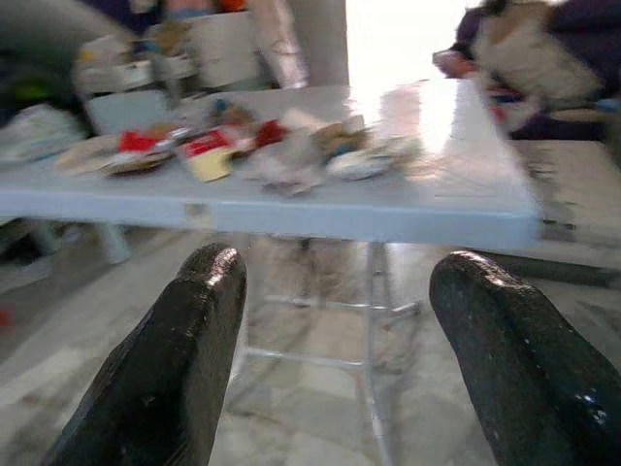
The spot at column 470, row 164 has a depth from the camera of 47.2 cm.
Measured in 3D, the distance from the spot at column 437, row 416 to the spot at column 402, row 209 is 76.0 cm.
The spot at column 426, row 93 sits 86.9 cm from the camera.
